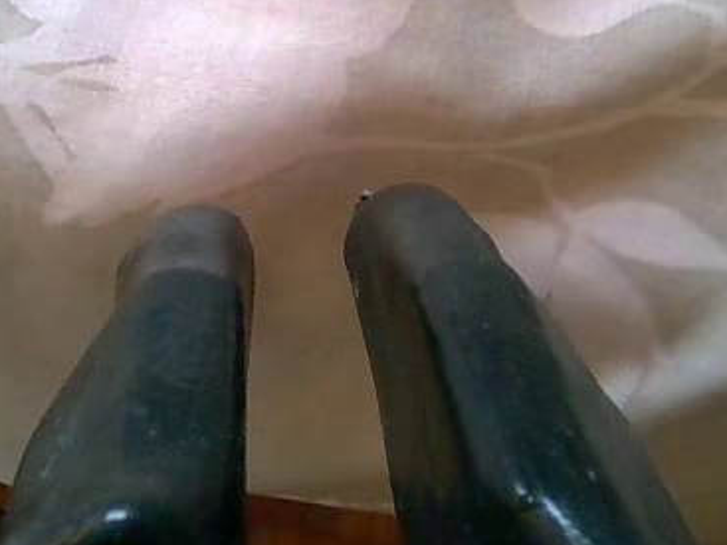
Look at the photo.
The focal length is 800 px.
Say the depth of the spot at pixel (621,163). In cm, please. 11.8 centimetres.
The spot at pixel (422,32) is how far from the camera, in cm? 10.7 centimetres.
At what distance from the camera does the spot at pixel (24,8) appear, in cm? 10.7 centimetres.
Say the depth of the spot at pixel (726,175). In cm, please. 11.9 centimetres.
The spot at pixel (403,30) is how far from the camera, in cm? 10.7 centimetres.
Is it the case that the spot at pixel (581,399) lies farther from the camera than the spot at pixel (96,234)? No.
